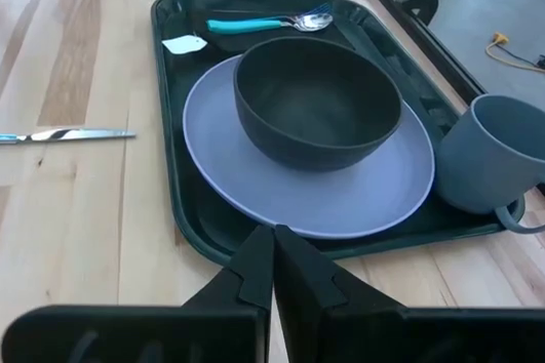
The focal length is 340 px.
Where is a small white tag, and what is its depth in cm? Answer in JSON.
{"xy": [184, 44], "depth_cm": 41.8}
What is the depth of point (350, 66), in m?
0.331
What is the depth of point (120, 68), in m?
0.408
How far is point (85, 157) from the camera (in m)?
0.319
